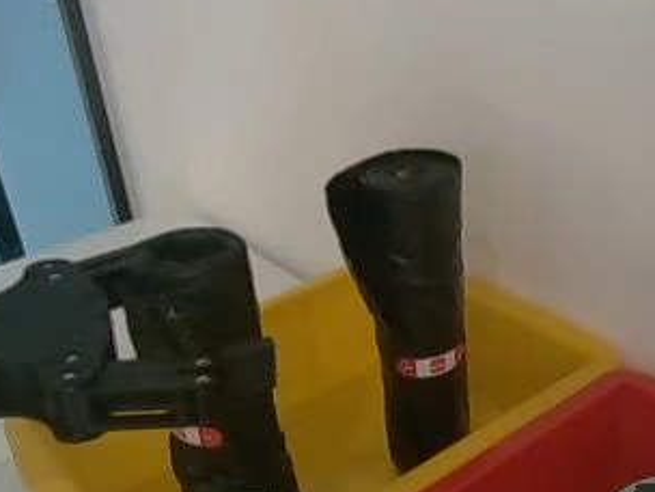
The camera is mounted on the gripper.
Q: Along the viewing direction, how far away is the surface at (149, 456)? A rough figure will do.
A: 45 centimetres
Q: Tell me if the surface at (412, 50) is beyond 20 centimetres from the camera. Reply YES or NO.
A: YES
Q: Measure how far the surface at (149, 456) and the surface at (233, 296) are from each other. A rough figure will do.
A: 17 centimetres
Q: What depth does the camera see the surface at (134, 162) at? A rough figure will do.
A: 86 centimetres
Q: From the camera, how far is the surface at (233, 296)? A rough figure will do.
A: 32 centimetres
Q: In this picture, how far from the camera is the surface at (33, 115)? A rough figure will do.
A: 120 centimetres
